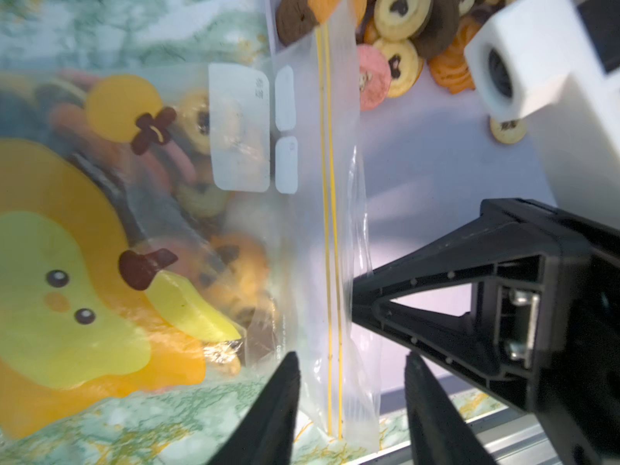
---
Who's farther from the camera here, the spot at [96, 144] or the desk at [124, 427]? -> desk at [124, 427]
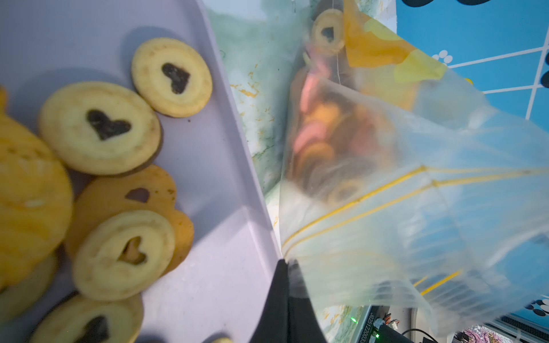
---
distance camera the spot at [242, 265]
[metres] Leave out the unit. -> 0.127
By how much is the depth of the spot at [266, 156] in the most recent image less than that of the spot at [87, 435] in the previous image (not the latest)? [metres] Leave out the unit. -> 0.050
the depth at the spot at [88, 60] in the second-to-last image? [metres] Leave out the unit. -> 0.150
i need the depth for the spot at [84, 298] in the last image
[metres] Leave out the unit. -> 0.066
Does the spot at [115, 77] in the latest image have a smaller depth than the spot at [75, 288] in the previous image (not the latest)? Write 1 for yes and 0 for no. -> 1
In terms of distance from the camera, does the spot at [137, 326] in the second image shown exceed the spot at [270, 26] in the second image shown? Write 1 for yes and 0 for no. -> 0
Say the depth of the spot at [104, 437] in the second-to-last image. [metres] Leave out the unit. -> 0.188
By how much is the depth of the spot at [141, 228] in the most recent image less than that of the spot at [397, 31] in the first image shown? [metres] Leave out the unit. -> 0.056
